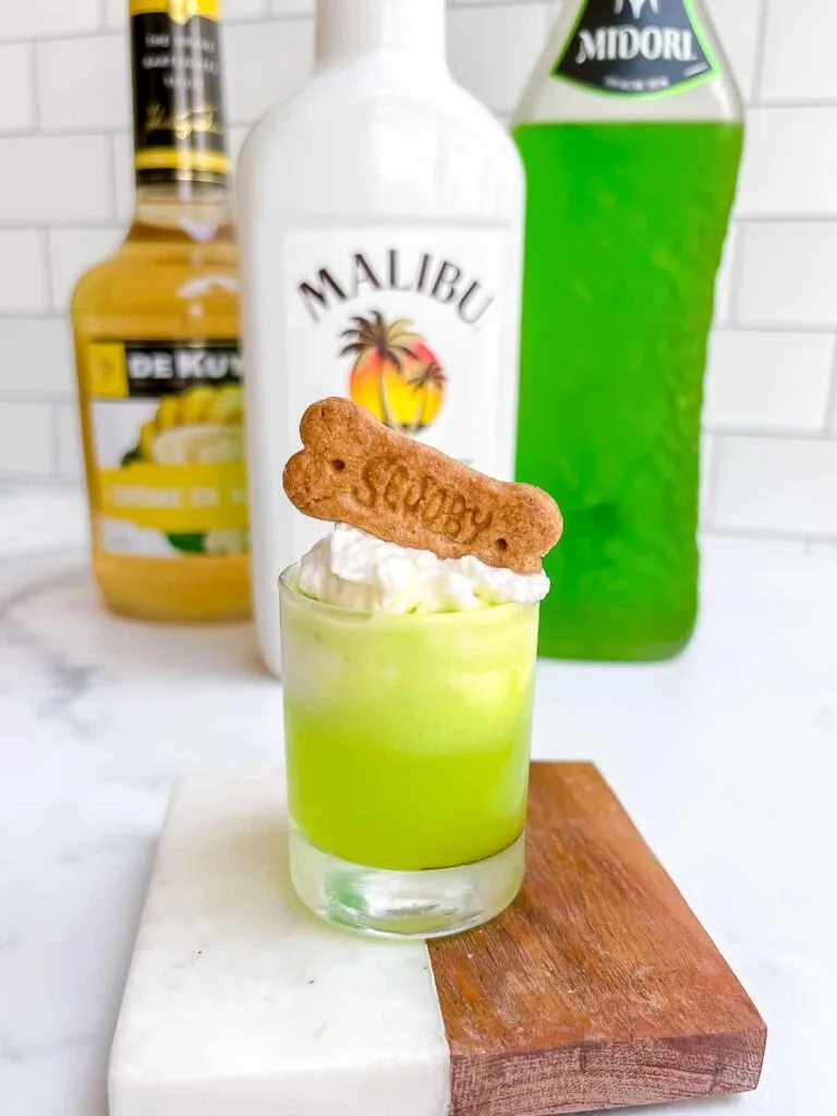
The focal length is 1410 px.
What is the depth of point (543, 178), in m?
0.411
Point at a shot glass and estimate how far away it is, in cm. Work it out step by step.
Pixel: (408, 761)
Edge pixels: (401, 617), (414, 935)
Size in pixels = √((414 - 401)² + (935 - 617)²) = 318 px
Real size ≈ 6.4 cm
Depth = focal length × real size / size in pixels = 1410 × 6.4 / 318 = 28.4 cm
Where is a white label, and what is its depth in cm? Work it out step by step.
Pixel: (404, 331)
Edge pixels: (288, 235), (511, 421)
Size in pixels = √((511 - 288)² + (421 - 235)²) = 290 px
Real size ≈ 8.1 cm
Depth = focal length × real size / size in pixels = 1410 × 8.1 / 290 = 39.4 cm
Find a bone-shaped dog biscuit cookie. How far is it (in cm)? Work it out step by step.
Pixel: (415, 493)
Edge pixels: (304, 450), (554, 544)
Size in pixels = √((554 - 304)² + (544 - 450)²) = 267 px
Real size ≈ 5.3 cm
Depth = focal length × real size / size in pixels = 1410 × 5.3 / 267 = 28.0 cm
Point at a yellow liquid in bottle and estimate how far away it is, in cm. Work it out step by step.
Pixel: (161, 312)
Edge pixels: (161, 187), (161, 619)
Size in pixels = 619 - 187 = 432 px
Real size ≈ 13.5 cm
Depth = focal length × real size / size in pixels = 1410 × 13.5 / 432 = 44.1 cm
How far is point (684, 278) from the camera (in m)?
0.413
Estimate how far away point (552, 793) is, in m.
0.330
